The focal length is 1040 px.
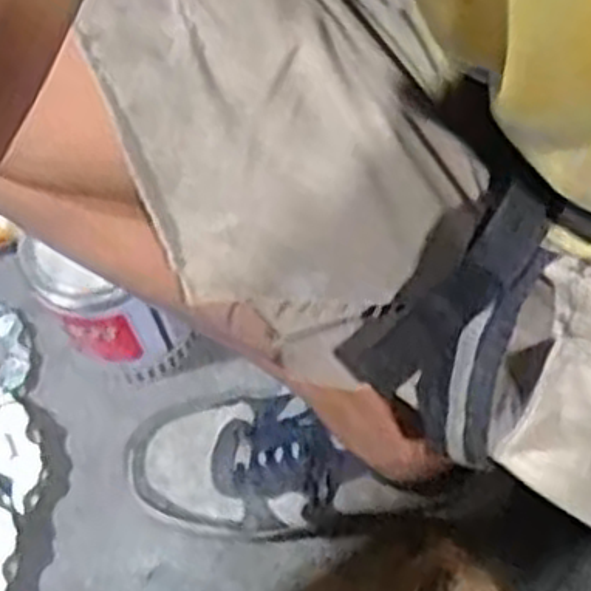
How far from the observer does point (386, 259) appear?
0.51 meters

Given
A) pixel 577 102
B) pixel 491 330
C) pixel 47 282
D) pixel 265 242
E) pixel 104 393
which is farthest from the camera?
pixel 104 393

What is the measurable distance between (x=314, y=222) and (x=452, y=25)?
19.1 centimetres

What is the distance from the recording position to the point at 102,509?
2.513 ft

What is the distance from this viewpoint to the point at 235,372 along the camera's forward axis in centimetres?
80.4

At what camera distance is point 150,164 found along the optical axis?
0.50 metres

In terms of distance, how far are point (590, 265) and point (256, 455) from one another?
1.146 ft

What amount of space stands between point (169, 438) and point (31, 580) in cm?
13.5

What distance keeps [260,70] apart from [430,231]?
0.368ft

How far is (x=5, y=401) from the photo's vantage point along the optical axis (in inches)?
30.32

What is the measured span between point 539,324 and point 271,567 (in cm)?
34.6

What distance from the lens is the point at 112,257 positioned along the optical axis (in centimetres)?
56.3

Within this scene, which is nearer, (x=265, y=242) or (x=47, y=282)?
(x=265, y=242)

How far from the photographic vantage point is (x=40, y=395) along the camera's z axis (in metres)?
0.81

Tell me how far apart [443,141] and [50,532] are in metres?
0.44

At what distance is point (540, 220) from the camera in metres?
0.42

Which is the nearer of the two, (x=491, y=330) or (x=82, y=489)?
(x=491, y=330)

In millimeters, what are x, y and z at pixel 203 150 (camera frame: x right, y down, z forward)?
(-44, -69, 500)

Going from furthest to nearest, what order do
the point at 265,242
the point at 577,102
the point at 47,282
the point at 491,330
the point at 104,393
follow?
the point at 104,393, the point at 47,282, the point at 265,242, the point at 491,330, the point at 577,102

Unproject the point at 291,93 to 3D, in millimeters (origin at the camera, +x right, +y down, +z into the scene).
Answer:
(-2, -97, 502)

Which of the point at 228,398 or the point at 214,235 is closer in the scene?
the point at 214,235

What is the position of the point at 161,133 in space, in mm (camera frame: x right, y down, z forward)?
(-62, -76, 493)

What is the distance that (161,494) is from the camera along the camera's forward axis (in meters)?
0.71
